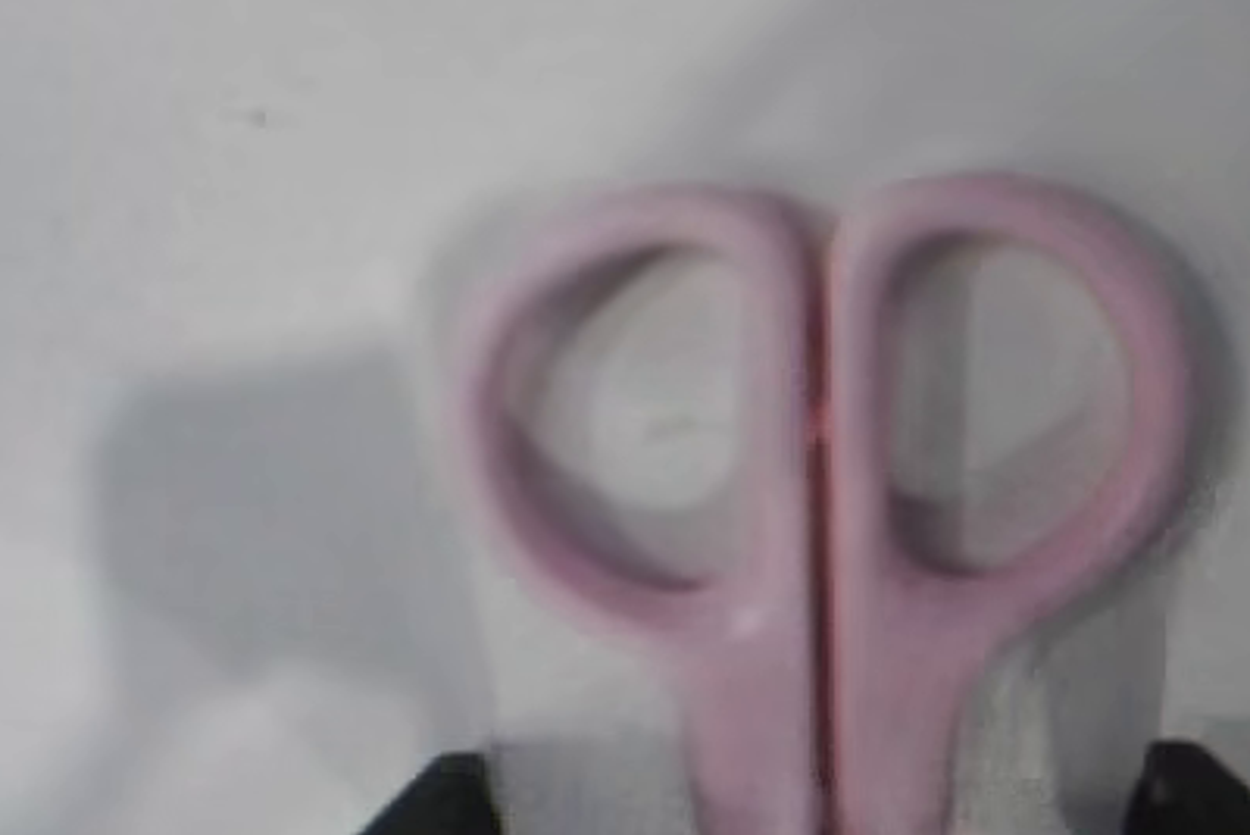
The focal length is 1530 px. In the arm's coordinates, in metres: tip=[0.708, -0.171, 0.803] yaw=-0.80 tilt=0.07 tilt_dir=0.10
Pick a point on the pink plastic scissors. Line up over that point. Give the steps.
Pink plastic scissors: pixel (826, 561)
Where the gripper would land: (807, 791)
Offset right in the image: about 0.001 m
Offset up in the image: about 0.018 m
Image right, in the arm's axes = (cos(yaw), sin(yaw)) = (cos(-0.80), sin(-0.80)) = (0.697, -0.717)
Image up, in the arm's axes = (-sin(yaw), cos(yaw)) = (0.717, 0.697)
Move = offset right * image right + offset up * image up = 0.001 * (0.697, -0.717) + 0.018 * (0.717, 0.697) = (0.014, 0.012) m
Goal = tip + move = (0.708, -0.171) + (0.014, 0.012) = (0.722, -0.159) m
Length of the move = sqrt(0.014^2 + 0.012^2) = 0.018 m
Lined up before the move (within 0.02 m)? 0.018 < 0.02, so yes
